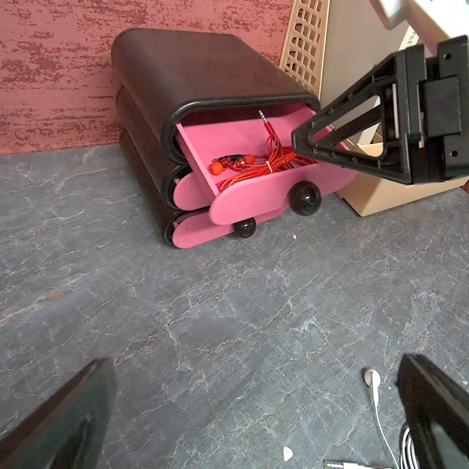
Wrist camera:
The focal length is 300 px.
Aligning with the white earbud. Lateral correction? Vertical correction? Tell me briefly.
=> Slide 0.117 metres right and 0.201 metres down.
Quick check: fingertips to the white earbud, along the approach axis, how far? Tell me briefly.
=> Around 0.136 metres to go.
